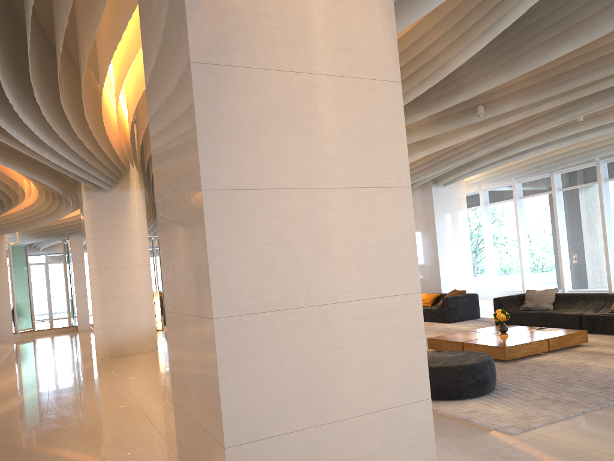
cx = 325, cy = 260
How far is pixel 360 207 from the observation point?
2.98 meters

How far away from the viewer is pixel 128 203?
11.5 metres

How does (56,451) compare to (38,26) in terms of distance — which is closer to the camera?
(56,451)

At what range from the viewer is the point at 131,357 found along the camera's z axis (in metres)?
10.9

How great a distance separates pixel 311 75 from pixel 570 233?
43.9 feet

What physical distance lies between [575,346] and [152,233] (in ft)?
58.8

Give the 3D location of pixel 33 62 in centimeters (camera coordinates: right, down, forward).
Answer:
(-332, -225, 605)

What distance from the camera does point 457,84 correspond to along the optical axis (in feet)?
22.9

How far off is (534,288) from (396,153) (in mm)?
13873

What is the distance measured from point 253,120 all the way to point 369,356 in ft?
4.61

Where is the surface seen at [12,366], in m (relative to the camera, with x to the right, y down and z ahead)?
(-6.62, 2.22, 11.25)

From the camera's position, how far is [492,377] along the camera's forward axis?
5.43 m

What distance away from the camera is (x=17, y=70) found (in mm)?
6411

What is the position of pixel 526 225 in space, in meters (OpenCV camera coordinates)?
(5.96, -1.04, 15.74)

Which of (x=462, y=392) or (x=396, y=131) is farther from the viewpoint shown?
(x=462, y=392)

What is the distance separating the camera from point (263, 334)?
2676 mm

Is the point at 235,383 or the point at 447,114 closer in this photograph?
the point at 235,383

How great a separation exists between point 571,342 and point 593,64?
3.65 metres

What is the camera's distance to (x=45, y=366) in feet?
35.3

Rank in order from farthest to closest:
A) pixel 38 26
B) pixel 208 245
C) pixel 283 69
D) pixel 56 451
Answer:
pixel 38 26, pixel 56 451, pixel 283 69, pixel 208 245

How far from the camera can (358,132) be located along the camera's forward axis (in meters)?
3.00

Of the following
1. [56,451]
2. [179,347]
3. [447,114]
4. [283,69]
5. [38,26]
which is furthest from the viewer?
[447,114]

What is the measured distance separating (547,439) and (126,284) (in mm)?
9531
